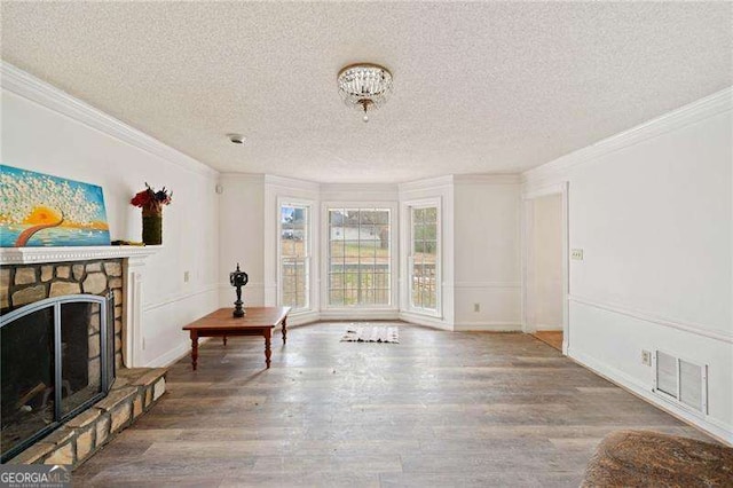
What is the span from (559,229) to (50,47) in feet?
18.2

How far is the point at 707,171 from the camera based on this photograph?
2.44m

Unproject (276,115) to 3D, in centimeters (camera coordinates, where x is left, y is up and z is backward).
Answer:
(69, 99, -264)

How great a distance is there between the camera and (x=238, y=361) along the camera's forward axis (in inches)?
150

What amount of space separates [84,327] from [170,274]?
1351mm

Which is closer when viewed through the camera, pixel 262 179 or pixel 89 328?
pixel 89 328

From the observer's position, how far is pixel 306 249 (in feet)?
18.2

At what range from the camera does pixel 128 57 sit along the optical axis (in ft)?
6.03

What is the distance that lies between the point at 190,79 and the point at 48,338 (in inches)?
70.0

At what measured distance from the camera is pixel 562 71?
1.96m

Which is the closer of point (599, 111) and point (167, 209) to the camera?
point (599, 111)

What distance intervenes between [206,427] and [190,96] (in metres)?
2.31

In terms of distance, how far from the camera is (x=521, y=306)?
5.05m

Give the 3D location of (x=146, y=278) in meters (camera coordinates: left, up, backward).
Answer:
(2.11, -0.33, -3.29)

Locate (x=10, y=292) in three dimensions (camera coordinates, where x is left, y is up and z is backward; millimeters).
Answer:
(1988, -272, -1923)

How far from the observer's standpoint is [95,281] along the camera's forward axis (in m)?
2.59

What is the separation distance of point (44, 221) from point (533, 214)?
5.22 metres

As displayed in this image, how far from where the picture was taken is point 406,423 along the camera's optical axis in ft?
8.29

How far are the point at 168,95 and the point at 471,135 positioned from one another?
2.45 m

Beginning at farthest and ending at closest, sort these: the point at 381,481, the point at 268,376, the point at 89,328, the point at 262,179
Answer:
the point at 262,179 → the point at 268,376 → the point at 89,328 → the point at 381,481

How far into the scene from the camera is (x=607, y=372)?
11.1 ft

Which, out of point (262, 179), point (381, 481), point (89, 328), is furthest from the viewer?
point (262, 179)

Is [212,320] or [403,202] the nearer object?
[212,320]
